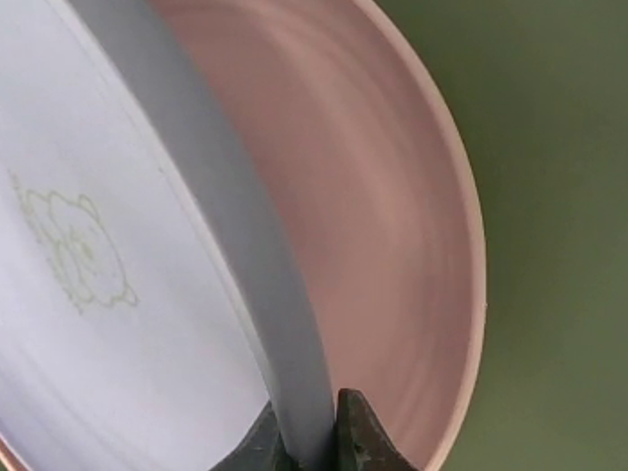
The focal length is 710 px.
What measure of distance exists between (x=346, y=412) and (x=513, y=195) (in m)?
0.103

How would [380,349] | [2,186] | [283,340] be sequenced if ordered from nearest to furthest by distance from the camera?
[283,340]
[2,186]
[380,349]

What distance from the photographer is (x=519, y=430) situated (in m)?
0.206

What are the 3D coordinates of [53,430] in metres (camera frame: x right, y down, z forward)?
(-0.082, 0.061, 0.218)

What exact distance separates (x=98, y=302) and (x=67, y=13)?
11.3cm

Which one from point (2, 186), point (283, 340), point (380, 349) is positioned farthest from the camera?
point (380, 349)

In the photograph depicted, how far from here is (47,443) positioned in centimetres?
21.9

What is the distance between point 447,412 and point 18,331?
13.0 centimetres

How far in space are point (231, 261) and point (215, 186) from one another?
1.0cm

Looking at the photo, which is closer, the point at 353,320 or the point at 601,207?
the point at 601,207

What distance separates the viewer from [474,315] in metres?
0.184

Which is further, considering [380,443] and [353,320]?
[353,320]

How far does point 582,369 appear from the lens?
0.198 metres

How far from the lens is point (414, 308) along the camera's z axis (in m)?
0.203

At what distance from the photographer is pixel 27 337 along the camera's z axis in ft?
0.700

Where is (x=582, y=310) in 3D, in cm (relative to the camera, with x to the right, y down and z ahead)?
(7.6, 2.1, 19.6)

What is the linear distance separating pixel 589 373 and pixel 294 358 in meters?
0.125

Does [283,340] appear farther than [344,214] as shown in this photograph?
No

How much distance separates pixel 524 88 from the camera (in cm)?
19.7

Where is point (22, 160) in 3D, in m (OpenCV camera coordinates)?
(-0.071, -0.018, 0.176)

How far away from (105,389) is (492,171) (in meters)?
0.128

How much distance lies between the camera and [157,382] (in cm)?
18.6

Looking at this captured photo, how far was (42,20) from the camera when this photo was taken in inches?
5.32
